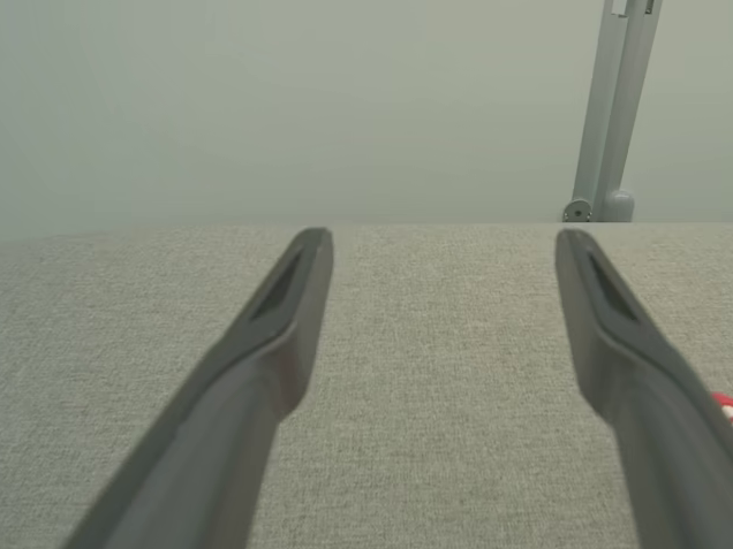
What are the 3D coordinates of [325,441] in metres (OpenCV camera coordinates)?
(-0.016, 0.067, 0.240)

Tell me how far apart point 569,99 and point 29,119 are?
2.040 feet

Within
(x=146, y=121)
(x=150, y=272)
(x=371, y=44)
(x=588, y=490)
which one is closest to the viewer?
(x=588, y=490)

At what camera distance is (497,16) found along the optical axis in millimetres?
571

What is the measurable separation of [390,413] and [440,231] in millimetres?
181

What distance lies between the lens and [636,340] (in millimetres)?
78

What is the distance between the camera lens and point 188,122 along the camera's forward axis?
0.656m

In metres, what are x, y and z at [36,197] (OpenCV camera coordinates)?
(-0.400, -0.096, 0.717)

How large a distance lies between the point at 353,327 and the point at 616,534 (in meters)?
0.152

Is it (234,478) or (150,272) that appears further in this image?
(150,272)

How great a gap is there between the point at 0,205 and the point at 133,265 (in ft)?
1.560

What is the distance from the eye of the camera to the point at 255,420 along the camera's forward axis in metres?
0.076

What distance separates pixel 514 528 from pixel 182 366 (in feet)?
0.547

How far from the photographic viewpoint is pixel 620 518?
0.204 meters

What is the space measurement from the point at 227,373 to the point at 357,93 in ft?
1.946

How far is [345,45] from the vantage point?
597 mm

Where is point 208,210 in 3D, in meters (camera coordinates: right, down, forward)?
(-0.195, -0.082, 0.718)

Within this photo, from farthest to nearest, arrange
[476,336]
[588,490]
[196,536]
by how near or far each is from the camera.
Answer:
[476,336] → [588,490] → [196,536]

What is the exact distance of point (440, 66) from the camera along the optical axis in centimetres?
60.5

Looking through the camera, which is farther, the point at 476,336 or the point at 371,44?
the point at 371,44

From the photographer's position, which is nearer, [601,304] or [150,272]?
[601,304]

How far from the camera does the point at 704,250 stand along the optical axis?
363mm

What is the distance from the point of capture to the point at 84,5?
1.921 feet
